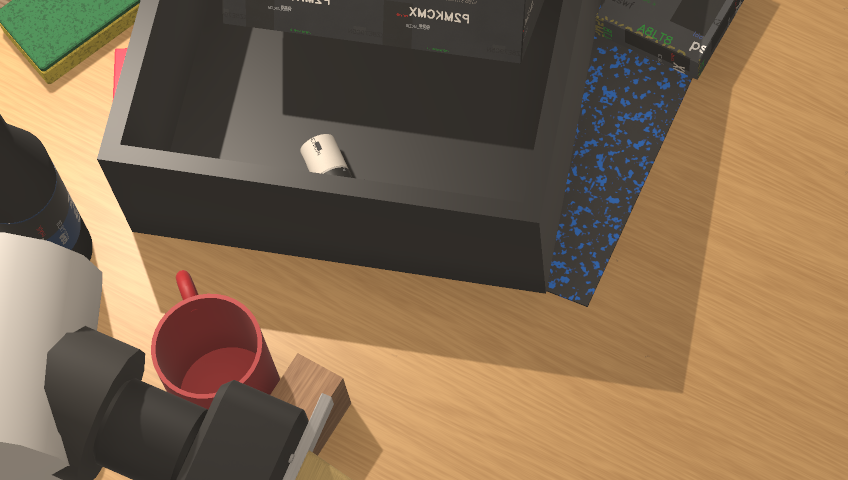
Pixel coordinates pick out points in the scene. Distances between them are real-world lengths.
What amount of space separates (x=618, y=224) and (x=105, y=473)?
15.56 inches

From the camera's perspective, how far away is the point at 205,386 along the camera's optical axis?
1.620 m

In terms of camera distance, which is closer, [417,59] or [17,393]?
[17,393]

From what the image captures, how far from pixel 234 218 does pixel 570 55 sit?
257 millimetres

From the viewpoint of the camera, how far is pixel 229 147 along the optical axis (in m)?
1.694

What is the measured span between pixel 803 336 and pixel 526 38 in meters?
0.278

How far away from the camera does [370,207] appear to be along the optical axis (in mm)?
1552

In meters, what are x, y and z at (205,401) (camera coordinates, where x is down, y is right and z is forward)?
(0.105, -0.142, 1.524)

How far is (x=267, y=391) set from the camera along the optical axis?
157.0 cm

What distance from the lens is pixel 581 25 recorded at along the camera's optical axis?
160.5 centimetres

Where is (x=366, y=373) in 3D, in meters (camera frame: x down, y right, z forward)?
(0.092, -0.040, 1.618)

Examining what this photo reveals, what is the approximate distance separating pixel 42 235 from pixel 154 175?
0.289 feet

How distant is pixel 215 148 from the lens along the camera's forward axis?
1.695m

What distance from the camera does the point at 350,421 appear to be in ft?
5.265

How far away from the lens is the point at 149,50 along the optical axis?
160.7 cm

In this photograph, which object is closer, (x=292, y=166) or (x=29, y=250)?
(x=29, y=250)

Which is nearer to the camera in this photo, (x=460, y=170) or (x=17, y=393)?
(x=17, y=393)
